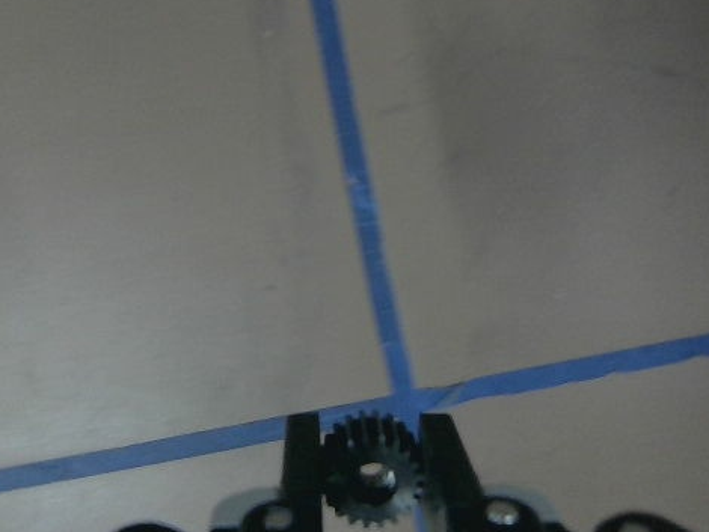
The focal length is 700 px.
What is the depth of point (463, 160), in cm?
28.2
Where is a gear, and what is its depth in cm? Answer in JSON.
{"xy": [371, 481], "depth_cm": 13.6}
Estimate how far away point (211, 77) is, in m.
0.277
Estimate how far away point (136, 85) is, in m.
0.276
